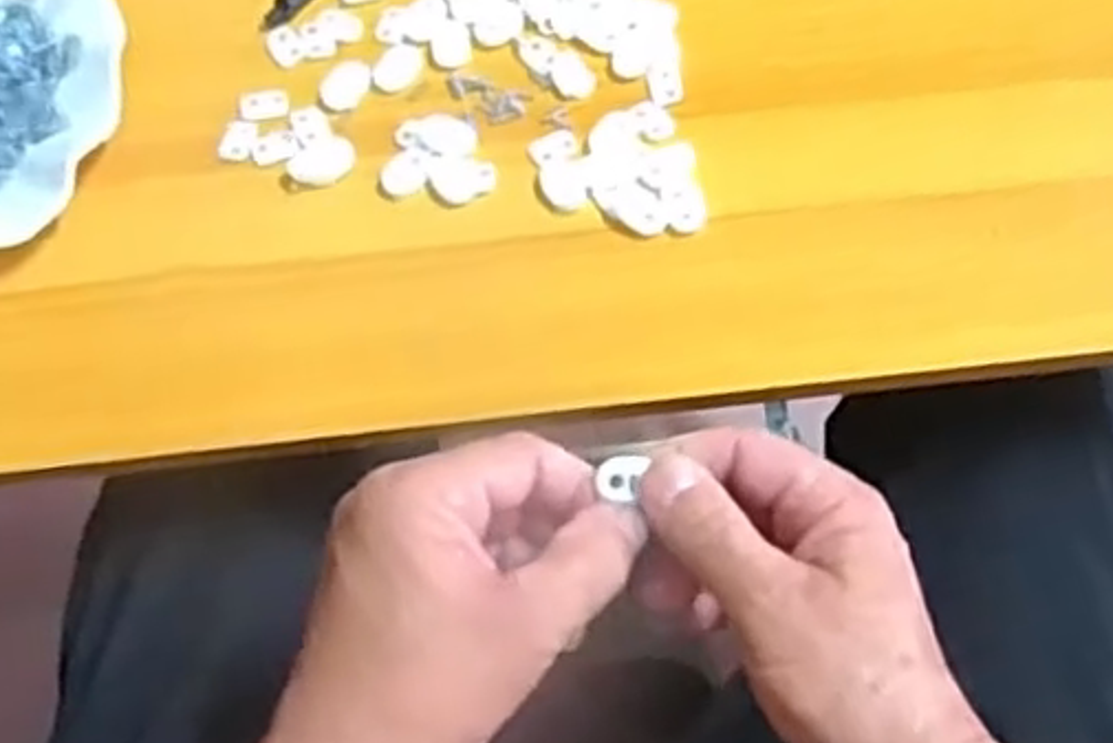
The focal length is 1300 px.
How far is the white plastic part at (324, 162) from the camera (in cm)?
52.4
